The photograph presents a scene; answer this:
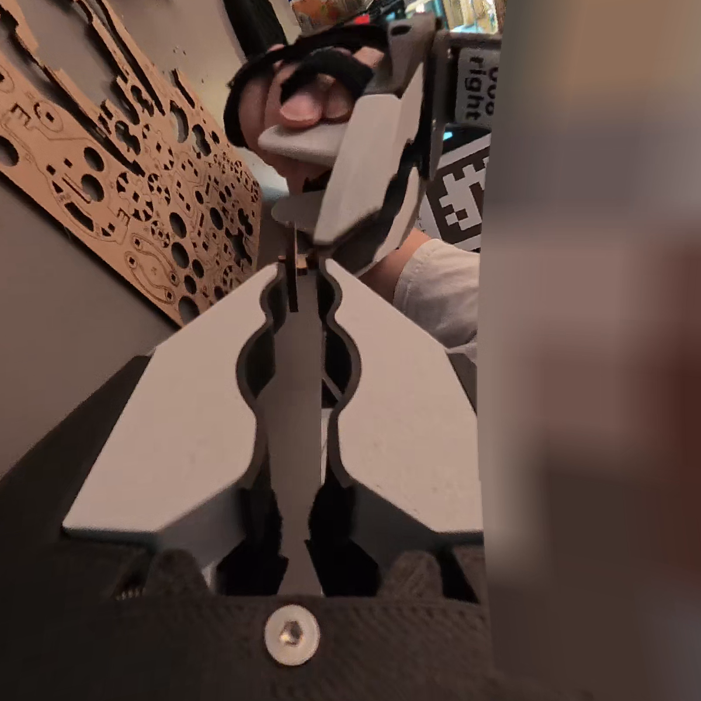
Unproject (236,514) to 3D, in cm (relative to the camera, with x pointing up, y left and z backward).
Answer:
(-2.5, 1.8, -7.4)

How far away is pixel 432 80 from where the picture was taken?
0.20 m

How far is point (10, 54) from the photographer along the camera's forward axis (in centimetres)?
14.3

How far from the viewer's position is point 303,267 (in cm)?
15.2

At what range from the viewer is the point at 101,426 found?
0.254 ft

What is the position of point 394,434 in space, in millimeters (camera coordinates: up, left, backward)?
(-13, -6, -81)

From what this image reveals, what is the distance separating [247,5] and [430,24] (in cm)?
27.6

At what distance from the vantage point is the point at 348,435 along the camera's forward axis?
80 mm

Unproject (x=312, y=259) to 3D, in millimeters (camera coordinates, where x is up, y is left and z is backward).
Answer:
(31, 14, -150)

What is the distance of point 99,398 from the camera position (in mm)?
82

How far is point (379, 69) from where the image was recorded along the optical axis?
17.4 cm

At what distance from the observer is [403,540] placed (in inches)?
2.80

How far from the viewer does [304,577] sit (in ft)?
0.85
